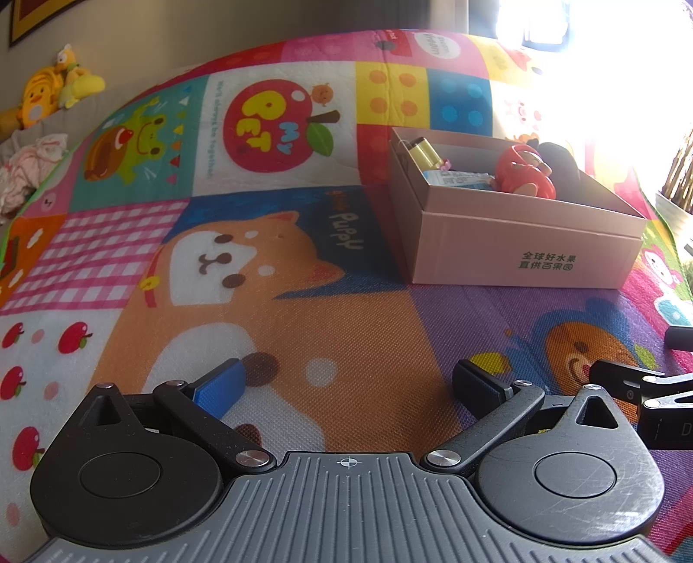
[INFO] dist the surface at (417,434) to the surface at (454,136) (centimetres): 31.8
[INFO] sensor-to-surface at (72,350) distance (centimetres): 15.5
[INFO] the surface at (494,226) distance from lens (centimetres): 17.9
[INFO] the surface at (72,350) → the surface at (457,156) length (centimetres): 40.5
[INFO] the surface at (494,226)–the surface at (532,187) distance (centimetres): 6.1
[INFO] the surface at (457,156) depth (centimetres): 33.4
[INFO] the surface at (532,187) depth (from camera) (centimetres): 20.0
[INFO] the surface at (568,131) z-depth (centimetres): 40.1
